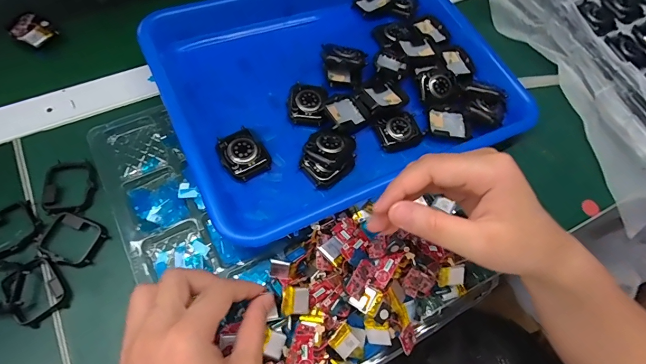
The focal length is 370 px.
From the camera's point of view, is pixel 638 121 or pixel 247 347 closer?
pixel 247 347

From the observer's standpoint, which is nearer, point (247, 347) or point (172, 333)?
point (172, 333)

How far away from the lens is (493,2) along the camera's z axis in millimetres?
433

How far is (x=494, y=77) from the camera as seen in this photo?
0.387 m

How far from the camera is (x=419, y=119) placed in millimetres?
357

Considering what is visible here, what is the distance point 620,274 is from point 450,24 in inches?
24.40

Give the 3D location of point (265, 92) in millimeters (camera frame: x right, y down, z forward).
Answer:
(-54, -84, 348)

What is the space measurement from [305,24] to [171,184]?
0.212 meters

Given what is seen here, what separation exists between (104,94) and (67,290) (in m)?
0.183

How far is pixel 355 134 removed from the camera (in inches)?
13.34

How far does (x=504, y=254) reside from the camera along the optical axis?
0.220m

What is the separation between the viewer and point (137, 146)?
1.089ft

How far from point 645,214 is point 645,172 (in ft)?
0.137

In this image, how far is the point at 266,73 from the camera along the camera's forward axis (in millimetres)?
359

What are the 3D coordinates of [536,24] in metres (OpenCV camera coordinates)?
(0.249, -0.185, 0.431)

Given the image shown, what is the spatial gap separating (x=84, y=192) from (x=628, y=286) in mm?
898

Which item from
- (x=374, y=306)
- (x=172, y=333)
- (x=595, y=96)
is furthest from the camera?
(x=595, y=96)

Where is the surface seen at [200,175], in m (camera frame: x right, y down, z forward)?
(-0.092, -0.005, 0.280)

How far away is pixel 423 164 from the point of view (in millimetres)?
220

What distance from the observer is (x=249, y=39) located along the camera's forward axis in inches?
14.87

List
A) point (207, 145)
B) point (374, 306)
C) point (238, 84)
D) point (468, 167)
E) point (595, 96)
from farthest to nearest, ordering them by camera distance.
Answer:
1. point (595, 96)
2. point (238, 84)
3. point (207, 145)
4. point (374, 306)
5. point (468, 167)

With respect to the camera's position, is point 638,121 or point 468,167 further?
point 638,121

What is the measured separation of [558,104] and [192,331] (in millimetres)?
411
